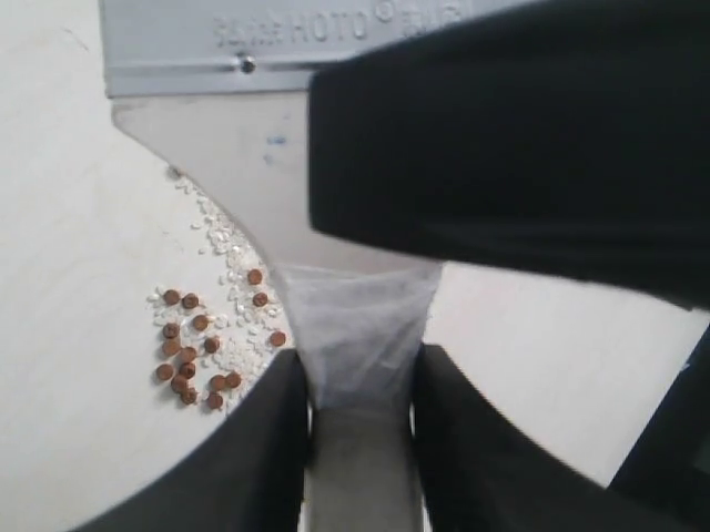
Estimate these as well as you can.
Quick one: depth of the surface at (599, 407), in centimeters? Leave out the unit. 36.2
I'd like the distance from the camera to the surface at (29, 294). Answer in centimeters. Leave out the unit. 24.3
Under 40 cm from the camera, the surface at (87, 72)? yes
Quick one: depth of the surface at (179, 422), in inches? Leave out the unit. 10.5
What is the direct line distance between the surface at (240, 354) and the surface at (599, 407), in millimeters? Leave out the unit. 241
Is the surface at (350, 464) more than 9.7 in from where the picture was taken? no
